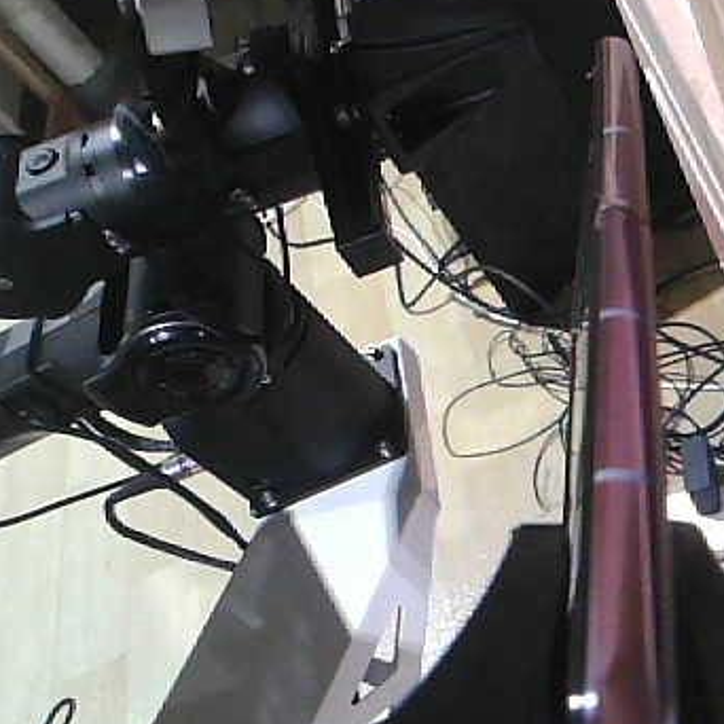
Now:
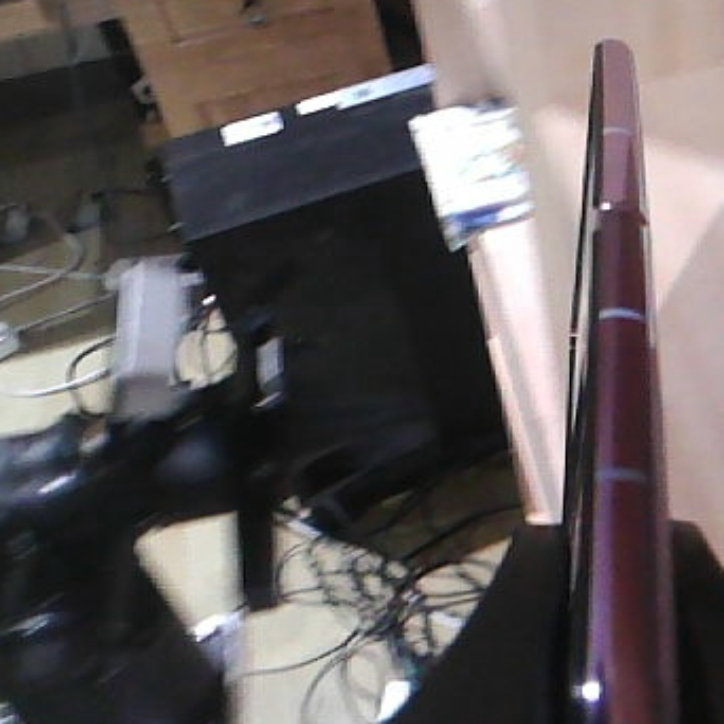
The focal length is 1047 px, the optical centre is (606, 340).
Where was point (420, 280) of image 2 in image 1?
[563, 28]
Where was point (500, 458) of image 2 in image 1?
[686, 217]
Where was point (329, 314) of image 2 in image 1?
[476, 83]
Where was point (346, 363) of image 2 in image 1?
[505, 135]
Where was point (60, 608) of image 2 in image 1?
[184, 315]
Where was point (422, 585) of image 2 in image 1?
hidden
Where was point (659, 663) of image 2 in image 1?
on the gripper
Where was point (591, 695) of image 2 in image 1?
moved
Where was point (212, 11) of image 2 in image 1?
out of view
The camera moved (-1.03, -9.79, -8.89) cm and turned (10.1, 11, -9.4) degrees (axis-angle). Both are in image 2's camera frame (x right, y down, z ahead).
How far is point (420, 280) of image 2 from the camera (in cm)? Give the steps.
In image 1: (563, 28)
Lens distortion: small
With the camera's turn undone = (563, 28) rotated by (-10.1, -11, 9.4) degrees = (400, 197)
Shift in y = 197 − 280 = -83 px
Pixels from centre = 197 − 340 = -143 px
Depth = (focal length × move down − pixels from centre × move ahead) / shift = (1047 × (-9.79) − (-143) × (-8.89)) / (-83) = (-10250.13 − 1271.27) / (-83) = -11521.4 / (-83) = 138.8 cm
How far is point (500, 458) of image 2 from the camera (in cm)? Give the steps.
In image 1: (686, 217)
Lens distortion: small
With the camera's turn undone = (686, 217) rotated by (-10.1, -11, 9.4) degrees = (489, 400)
Shift in y = 400 − 458 = -58 px
Pixels from centre = 400 − 340 = 60 px
Depth = (focal length × move down − pixels from centre × move ahead) / shift = (1047 × (-9.79) − 60 × (-8.89)) / (-58) = (-10250.13 − (-533.4)) / (-58) = -9716.73 / (-58) = 167.5 cm
